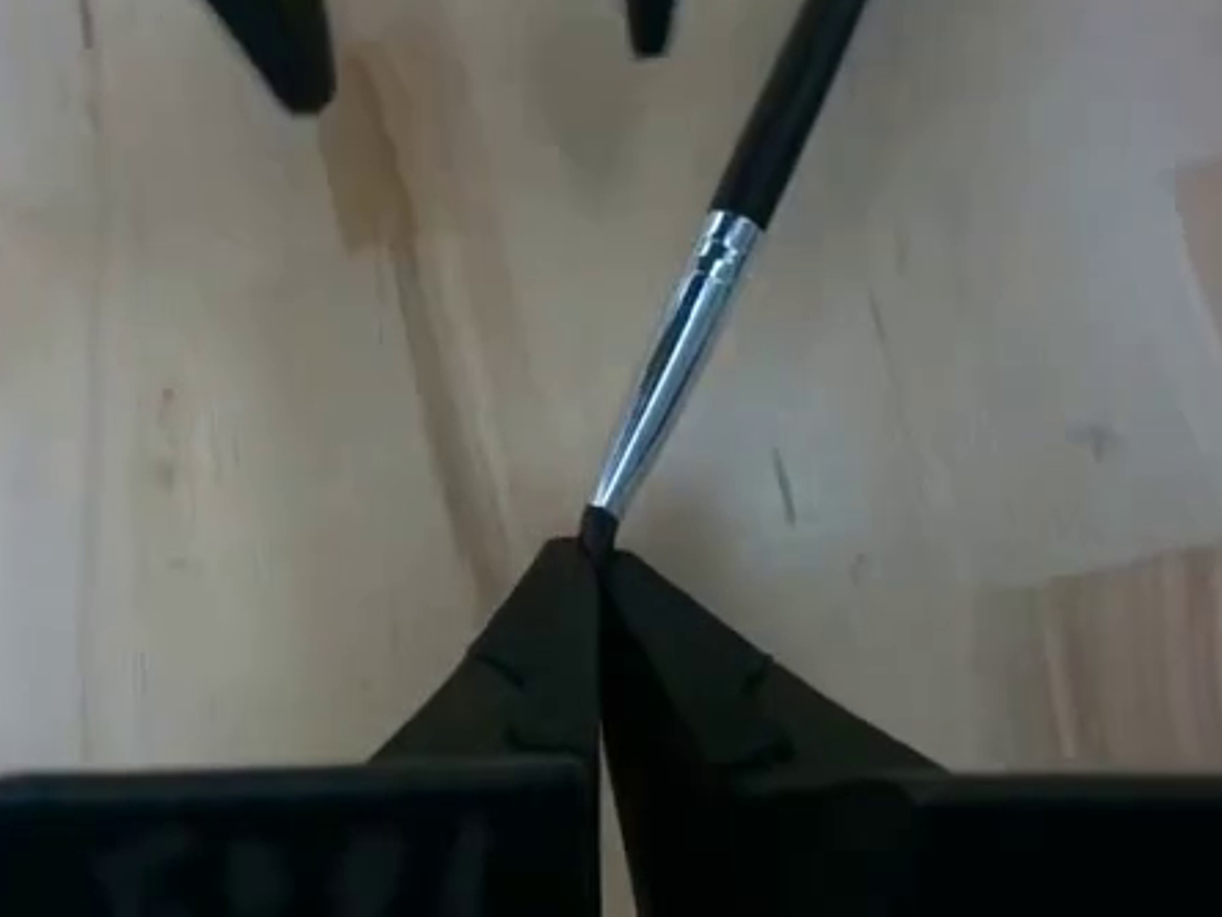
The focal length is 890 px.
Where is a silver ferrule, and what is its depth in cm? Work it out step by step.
Position in the image: (730, 232)
Edges: (609, 510), (740, 216)
Size in the image = sqrt((740 - 609)**2 + (510 - 216)**2) = 322 px
True size ~ 4.3 cm
Depth = focal length * true size / size in the image = 890 * 4.3 / 322 = 11.9 cm
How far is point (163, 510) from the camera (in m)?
0.124
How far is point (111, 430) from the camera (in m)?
0.126
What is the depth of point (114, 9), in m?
0.138
